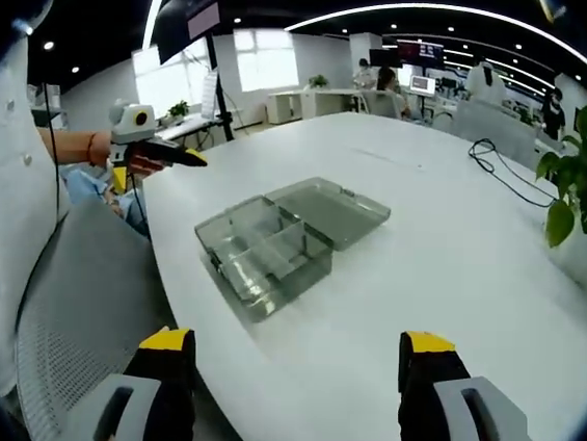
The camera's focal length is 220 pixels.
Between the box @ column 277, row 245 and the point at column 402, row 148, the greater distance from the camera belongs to the point at column 402, row 148.
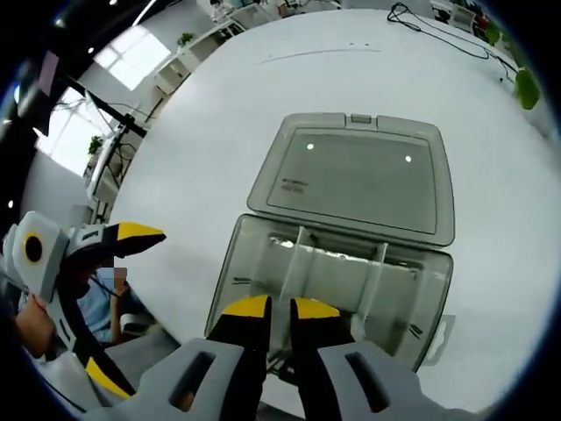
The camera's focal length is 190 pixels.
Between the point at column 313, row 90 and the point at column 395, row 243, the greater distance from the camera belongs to the point at column 313, row 90.
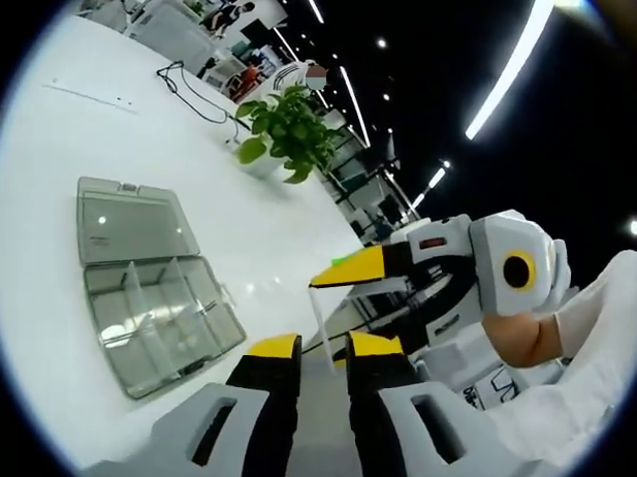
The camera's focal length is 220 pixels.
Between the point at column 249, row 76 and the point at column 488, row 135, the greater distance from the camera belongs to the point at column 249, row 76.
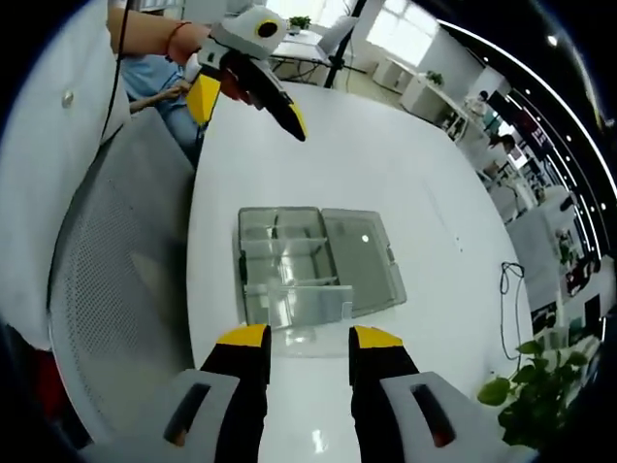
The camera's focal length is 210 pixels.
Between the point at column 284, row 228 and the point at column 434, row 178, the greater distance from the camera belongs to the point at column 434, row 178.
